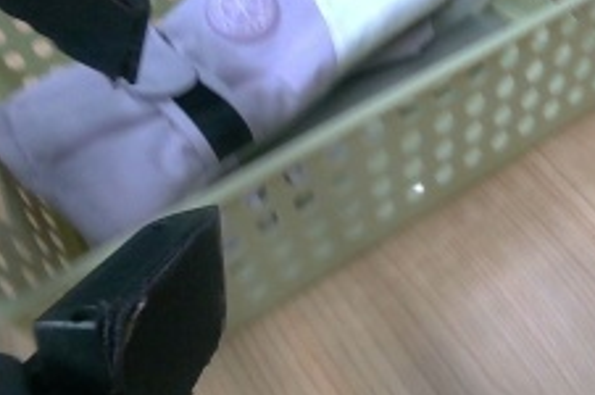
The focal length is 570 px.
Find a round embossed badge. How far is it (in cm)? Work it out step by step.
Pixel: (240, 6)
Edge pixels: (209, 9), (277, 9)
Span in the image = 277 - 209 = 68 px
Physical span ≈ 2.9 cm
Depth = focal length * physical span / span in the image = 570 * 2.9 / 68 = 24.3 cm
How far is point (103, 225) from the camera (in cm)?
20.5
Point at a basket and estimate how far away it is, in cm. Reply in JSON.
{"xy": [422, 125], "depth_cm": 20.5}
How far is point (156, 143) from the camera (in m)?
0.21
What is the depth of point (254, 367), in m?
0.22
